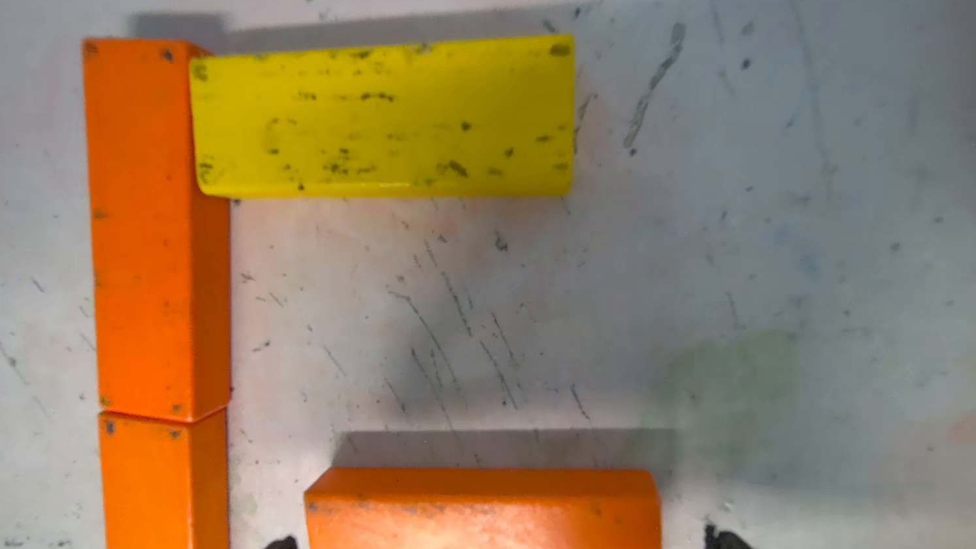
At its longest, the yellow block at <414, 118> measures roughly 0.090 m.
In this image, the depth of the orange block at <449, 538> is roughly 0.108 m.
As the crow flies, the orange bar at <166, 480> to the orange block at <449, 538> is 0.080 m.
